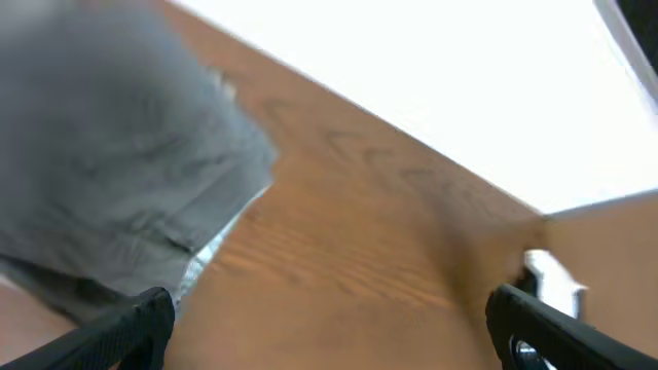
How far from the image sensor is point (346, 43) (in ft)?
1.72

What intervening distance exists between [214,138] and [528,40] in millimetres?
481

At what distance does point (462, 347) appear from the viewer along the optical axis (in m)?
0.62

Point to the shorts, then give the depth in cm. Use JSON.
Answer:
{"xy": [113, 175], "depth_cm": 26.3}

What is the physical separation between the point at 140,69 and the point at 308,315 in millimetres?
350

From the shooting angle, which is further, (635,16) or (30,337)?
(635,16)

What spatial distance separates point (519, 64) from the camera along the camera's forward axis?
546 millimetres

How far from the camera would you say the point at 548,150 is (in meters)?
0.76

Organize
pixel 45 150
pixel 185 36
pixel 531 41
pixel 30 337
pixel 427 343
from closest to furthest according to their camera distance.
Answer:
pixel 45 150 < pixel 30 337 < pixel 185 36 < pixel 531 41 < pixel 427 343

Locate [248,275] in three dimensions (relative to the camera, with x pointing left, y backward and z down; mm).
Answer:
(102, -409, 111)

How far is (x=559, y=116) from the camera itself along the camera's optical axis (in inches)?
25.84

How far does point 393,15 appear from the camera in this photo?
1.568 ft

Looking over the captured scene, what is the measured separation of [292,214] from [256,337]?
0.545 feet

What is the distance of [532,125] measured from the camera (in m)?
0.69

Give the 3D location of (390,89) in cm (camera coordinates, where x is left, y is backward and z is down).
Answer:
(-10.8, -61.2, -17.6)

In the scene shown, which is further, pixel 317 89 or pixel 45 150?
pixel 317 89

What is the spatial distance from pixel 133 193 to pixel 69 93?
0.338ft

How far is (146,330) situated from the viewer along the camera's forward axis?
8.2 centimetres
